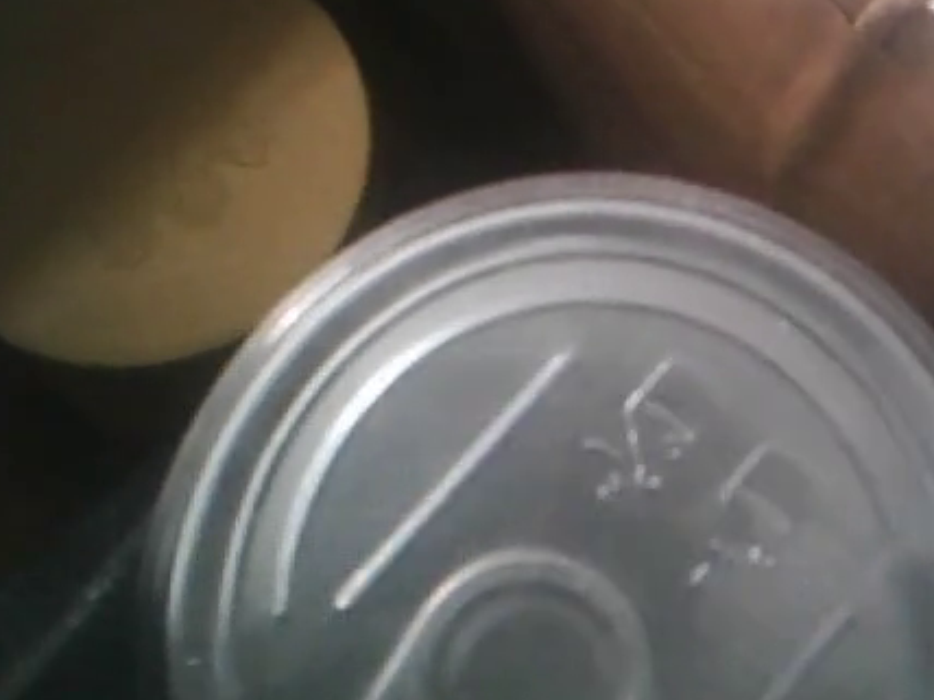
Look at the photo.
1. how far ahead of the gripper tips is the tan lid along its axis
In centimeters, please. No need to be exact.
10 cm
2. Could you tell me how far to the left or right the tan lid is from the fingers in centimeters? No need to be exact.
left: 8 cm
